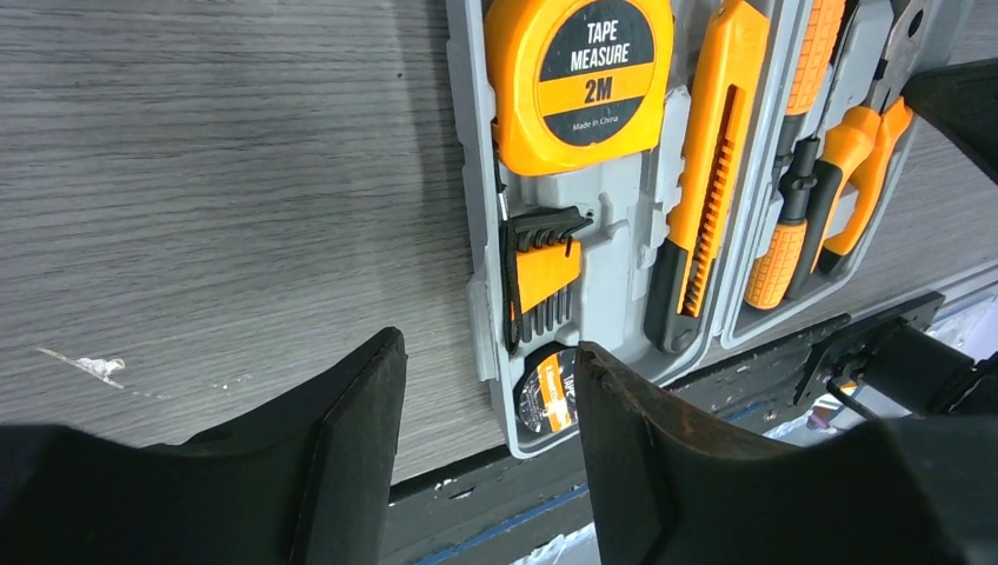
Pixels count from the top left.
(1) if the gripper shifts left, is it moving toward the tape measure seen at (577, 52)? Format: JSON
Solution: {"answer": false}
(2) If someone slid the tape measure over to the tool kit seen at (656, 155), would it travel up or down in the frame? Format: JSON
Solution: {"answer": "down"}
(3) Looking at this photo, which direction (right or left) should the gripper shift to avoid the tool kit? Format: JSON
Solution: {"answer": "left"}
